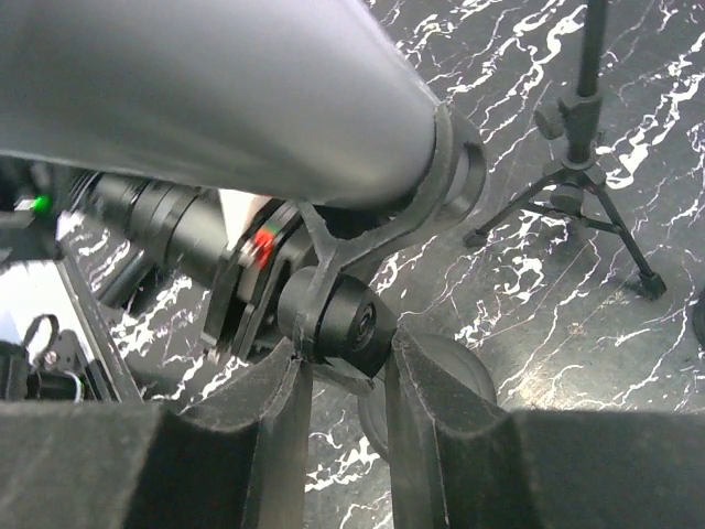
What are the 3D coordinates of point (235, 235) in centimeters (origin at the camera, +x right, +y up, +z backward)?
(-5.2, 1.5, -18.9)

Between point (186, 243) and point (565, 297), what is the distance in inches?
11.96

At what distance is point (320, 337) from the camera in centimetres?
11.1

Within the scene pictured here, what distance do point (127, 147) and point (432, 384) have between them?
6.8 cm

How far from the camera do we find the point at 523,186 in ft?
1.35

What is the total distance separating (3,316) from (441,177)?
2.531 feet

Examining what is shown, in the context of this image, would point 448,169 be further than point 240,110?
Yes

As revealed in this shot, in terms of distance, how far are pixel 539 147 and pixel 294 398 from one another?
1.358ft

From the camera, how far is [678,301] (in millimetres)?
332

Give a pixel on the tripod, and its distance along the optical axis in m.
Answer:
[578, 165], 0.296 m

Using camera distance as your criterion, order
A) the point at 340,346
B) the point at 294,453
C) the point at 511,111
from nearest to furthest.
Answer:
1. the point at 294,453
2. the point at 340,346
3. the point at 511,111

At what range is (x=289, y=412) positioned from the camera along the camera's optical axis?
81 millimetres

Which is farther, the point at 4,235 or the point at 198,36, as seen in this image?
the point at 4,235

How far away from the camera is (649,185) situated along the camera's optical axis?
0.37 meters

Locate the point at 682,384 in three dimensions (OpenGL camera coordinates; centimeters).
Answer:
(24.1, -8.4, -31.2)

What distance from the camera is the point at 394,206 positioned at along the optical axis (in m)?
0.11

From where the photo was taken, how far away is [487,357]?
1.208 feet

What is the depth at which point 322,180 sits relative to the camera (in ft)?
0.29
